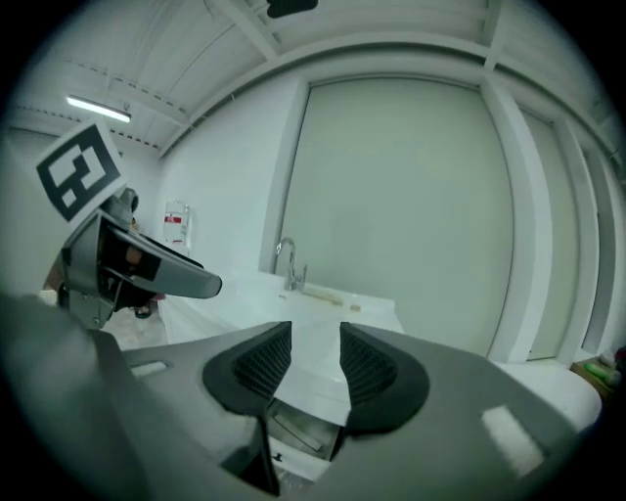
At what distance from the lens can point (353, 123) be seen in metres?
0.831

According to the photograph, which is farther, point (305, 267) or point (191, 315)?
point (305, 267)

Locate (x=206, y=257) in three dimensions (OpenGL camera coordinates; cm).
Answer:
(-92.5, -6.8, -111.3)

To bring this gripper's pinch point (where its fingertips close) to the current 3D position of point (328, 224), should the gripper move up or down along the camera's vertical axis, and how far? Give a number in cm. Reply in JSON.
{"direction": "up", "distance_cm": 20.6}

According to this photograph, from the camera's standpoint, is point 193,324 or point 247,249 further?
point 247,249

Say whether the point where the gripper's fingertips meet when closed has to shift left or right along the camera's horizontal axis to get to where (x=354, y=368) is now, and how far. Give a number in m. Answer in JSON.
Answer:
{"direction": "right", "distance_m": 0.034}

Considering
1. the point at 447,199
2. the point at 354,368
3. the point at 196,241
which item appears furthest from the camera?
the point at 196,241

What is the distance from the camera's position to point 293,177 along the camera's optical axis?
0.984m

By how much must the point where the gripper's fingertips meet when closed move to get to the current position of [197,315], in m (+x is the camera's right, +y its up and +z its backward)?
(-0.322, -0.132, -0.226)

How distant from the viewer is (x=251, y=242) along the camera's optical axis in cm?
90.4

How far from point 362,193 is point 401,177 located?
24.9 cm

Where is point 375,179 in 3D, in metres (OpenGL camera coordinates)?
(0.357, 0.413, -0.783)

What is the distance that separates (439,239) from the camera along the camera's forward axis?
25.52 inches

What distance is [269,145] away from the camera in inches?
35.20

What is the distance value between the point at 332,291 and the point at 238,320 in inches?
18.51

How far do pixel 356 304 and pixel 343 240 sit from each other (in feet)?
1.206

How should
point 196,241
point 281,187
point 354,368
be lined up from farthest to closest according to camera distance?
point 196,241 > point 281,187 > point 354,368

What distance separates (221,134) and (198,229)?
1029 millimetres

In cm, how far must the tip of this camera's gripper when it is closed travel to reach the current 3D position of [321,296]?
59.7

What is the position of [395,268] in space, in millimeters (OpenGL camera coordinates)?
(437, -100, -732)

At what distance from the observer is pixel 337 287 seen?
0.843 metres

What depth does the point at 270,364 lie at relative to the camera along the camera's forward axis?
0.078 metres

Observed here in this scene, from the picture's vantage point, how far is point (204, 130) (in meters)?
1.368

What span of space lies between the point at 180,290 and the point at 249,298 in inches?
24.54

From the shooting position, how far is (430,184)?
2.179 feet

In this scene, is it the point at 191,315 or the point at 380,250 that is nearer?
the point at 191,315

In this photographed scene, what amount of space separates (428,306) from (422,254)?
0.286 meters
